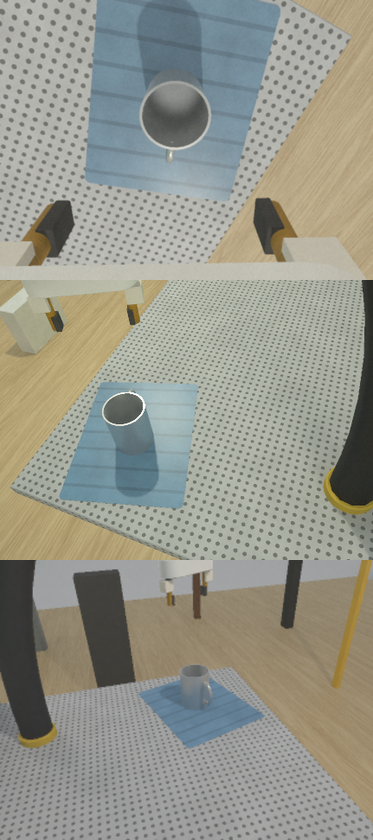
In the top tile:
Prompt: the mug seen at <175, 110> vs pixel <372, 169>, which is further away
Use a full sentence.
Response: Of the pair the mug seen at <175, 110> and pixel <372, 169>, the one farther out is pixel <372, 169>.

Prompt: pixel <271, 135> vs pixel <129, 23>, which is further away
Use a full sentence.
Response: Of the pair pixel <271, 135> and pixel <129, 23>, the one farther out is pixel <271, 135>.

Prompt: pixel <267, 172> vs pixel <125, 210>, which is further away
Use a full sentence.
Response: Of the pair pixel <267, 172> and pixel <125, 210>, the one farther out is pixel <267, 172>.

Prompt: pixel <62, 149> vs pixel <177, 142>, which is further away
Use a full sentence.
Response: Of the pair pixel <62, 149> and pixel <177, 142>, the one farther out is pixel <62, 149>.

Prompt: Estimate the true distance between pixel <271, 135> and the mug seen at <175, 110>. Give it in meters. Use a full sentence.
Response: The 3D distance between pixel <271, 135> and the mug seen at <175, 110> comes to 0.157 m.

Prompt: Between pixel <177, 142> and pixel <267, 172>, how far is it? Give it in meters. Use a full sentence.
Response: A straight line from pixel <267, 172> to pixel <177, 142> would be 1.089 m long.

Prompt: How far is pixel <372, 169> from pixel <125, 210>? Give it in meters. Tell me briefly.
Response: Straight-line distance, pixel <372, 169> to pixel <125, 210>: 1.323 m.

